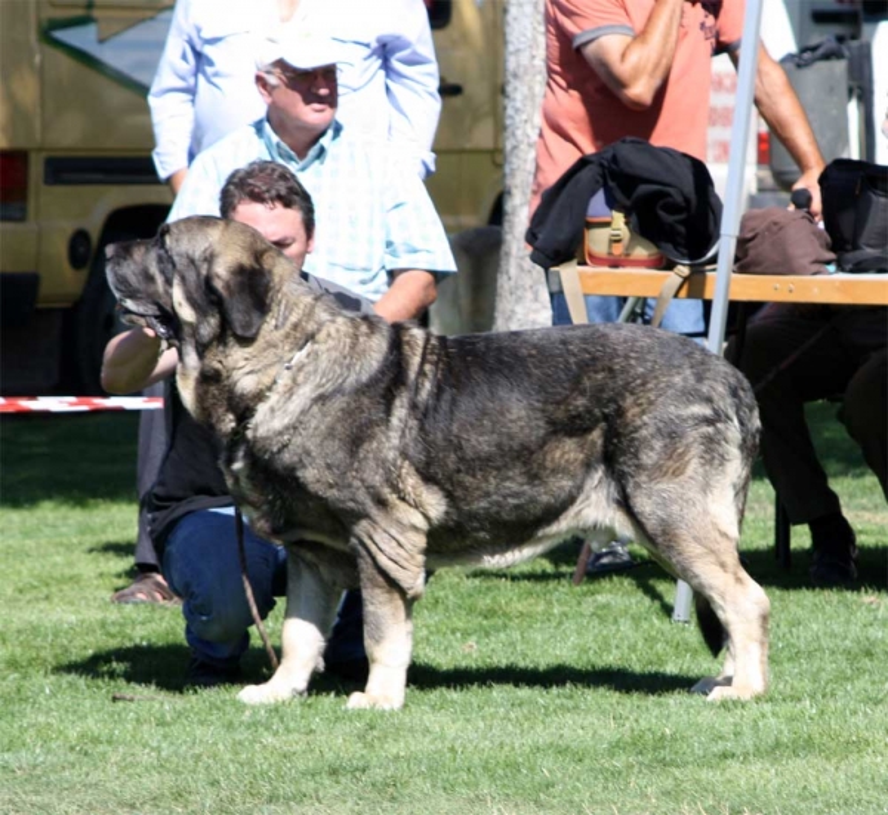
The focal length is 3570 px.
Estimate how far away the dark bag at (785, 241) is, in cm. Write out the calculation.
Opposite edges: (735, 255), (834, 255)
Physical span ≈ 34.1 cm
Apparent span = 834 − 735 = 99 px
Depth = focal length × physical span ÷ apparent span = 3570 × 34.1 ÷ 99 = 1229.7 cm
